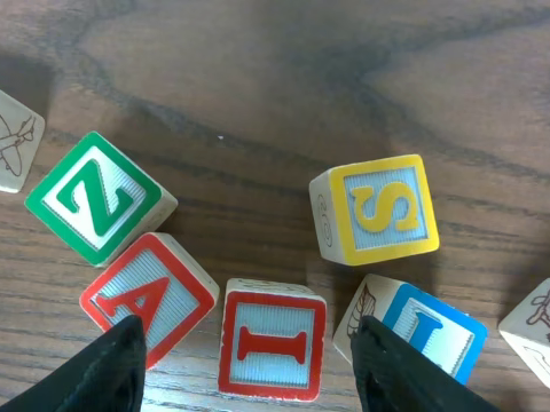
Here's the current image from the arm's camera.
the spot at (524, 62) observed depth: 6 in
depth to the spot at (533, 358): 5 in
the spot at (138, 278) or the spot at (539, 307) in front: the spot at (138, 278)
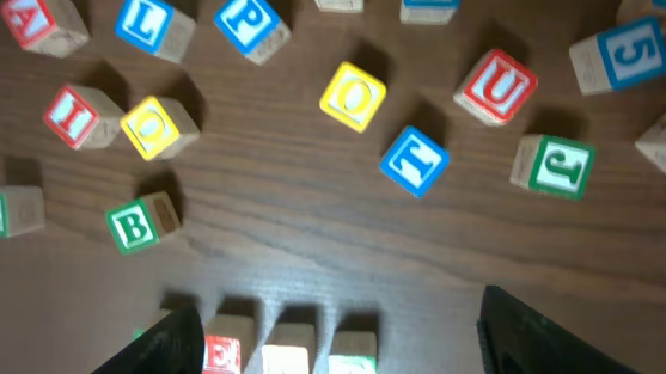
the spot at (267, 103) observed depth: 10 in
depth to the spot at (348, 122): 9 in
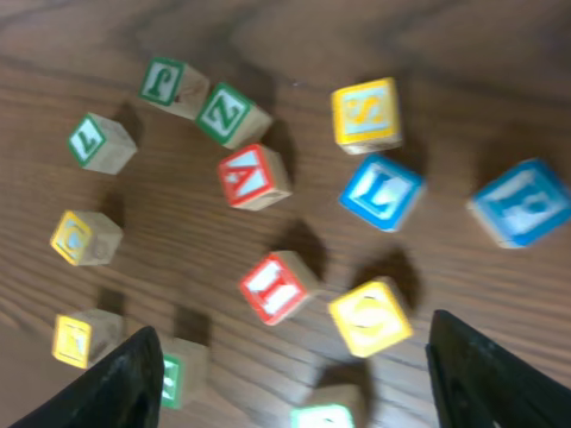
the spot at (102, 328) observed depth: 11 in
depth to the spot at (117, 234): 11 in
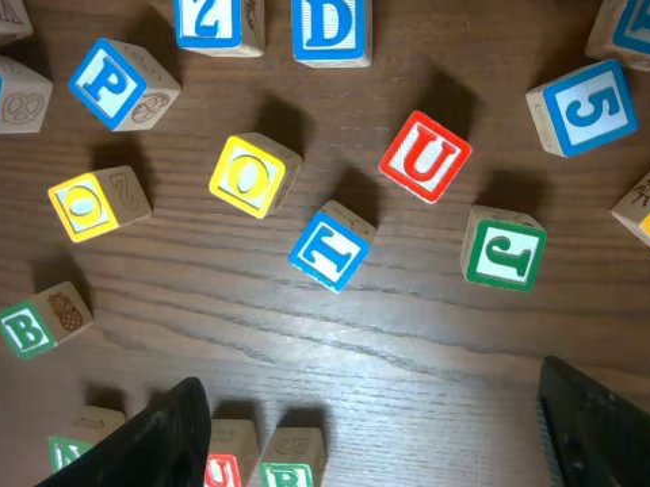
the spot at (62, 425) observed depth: 12 in
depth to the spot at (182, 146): 9 in
